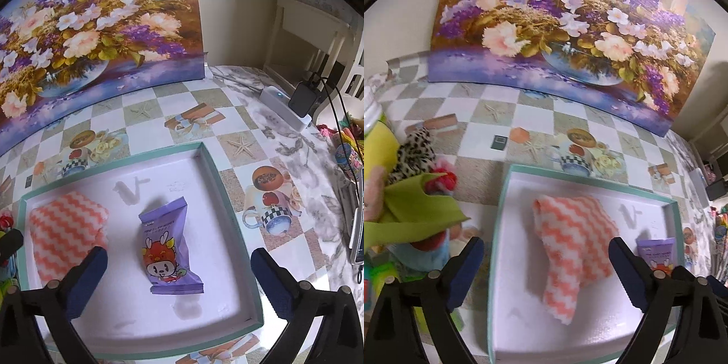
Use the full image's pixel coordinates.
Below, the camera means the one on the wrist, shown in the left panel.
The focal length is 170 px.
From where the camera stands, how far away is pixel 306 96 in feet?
0.72

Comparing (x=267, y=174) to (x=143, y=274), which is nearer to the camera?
(x=143, y=274)

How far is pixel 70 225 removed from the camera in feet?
0.54

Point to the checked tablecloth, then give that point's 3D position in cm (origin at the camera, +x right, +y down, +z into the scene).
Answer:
(236, 146), at (8.3, -5.6, 25.2)

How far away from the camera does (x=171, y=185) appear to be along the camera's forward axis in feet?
0.72

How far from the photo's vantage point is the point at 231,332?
12.7cm

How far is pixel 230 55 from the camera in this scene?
37.7cm

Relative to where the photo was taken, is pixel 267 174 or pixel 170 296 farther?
pixel 267 174

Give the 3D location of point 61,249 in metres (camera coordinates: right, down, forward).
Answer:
(-0.138, 0.073, 0.150)

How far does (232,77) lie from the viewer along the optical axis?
354 millimetres

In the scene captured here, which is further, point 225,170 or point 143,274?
point 225,170

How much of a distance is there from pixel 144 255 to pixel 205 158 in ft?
0.45

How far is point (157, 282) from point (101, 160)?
0.19 m

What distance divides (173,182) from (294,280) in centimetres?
17.8

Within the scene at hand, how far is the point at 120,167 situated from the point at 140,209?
0.06m

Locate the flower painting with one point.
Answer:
(84,56)

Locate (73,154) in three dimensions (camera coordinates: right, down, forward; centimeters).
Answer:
(-18.3, -5.0, 24.7)

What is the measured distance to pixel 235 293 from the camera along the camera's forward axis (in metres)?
0.16

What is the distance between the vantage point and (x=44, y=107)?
26.2cm
